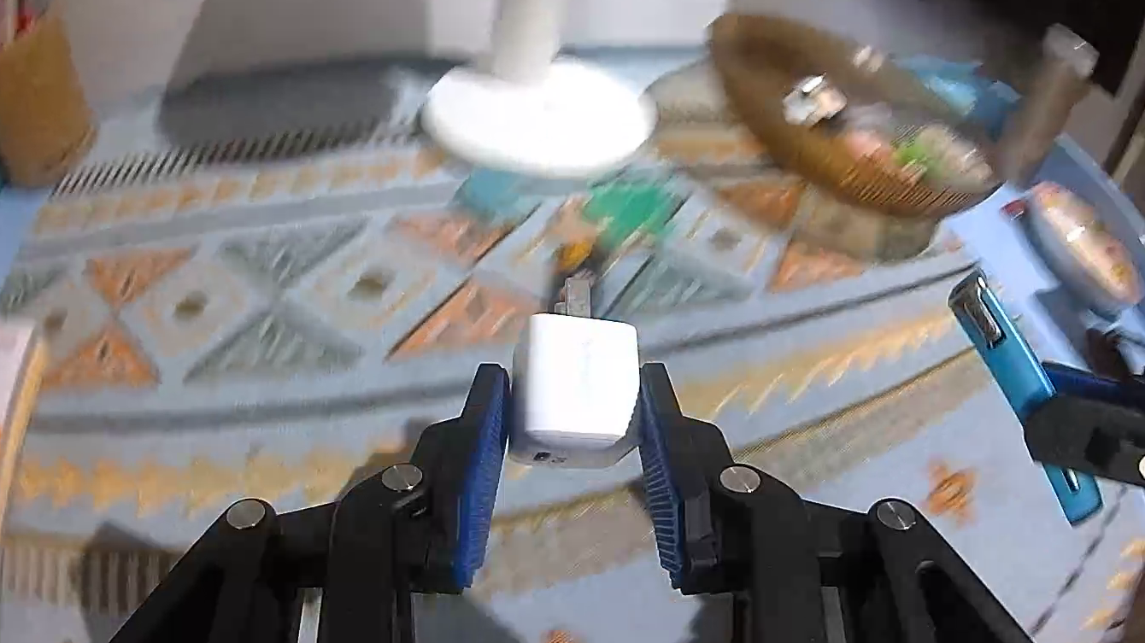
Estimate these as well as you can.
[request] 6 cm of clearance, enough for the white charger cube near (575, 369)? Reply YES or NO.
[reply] YES
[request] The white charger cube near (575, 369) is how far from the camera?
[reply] Approximately 10.9 cm
